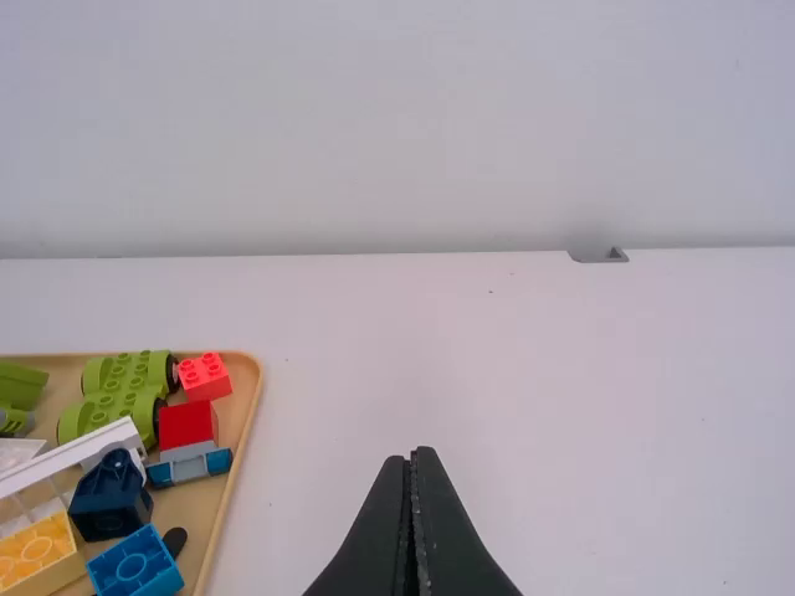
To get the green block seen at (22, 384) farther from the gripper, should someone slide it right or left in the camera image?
Left
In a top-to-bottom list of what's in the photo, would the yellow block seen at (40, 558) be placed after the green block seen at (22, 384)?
Yes
